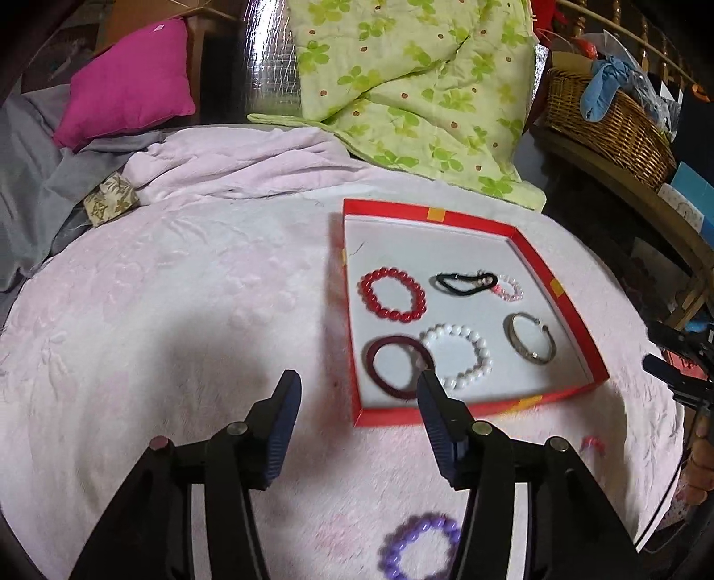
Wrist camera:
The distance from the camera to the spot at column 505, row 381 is 20.1 cm.
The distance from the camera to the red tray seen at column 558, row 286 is 27.5 cm.
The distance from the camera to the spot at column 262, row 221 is 31.7 cm.
